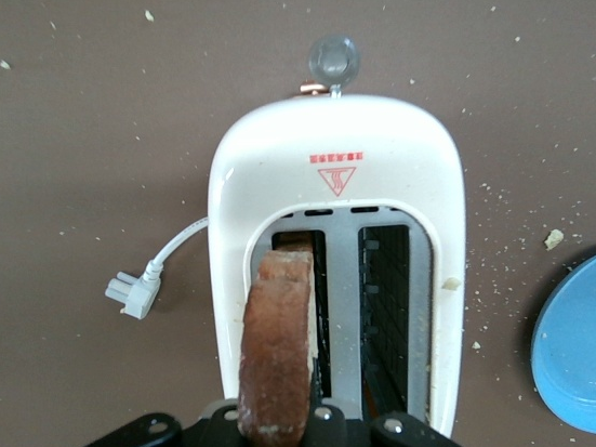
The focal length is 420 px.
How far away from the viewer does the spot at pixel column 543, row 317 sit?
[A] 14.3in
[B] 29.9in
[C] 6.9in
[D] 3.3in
[A]

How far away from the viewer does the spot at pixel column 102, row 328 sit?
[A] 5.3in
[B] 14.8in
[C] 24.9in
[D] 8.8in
[B]

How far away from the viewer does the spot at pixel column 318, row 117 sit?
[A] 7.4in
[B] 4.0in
[A]

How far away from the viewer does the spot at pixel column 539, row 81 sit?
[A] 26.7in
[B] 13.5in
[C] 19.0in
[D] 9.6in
[B]

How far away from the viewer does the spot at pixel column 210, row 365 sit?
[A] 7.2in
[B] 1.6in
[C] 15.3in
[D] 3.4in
[C]

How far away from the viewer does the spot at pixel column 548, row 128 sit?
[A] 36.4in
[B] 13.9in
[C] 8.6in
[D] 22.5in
[B]

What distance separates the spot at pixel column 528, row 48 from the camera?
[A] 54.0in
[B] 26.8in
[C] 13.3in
[C]

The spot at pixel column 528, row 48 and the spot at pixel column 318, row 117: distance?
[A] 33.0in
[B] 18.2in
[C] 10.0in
[C]

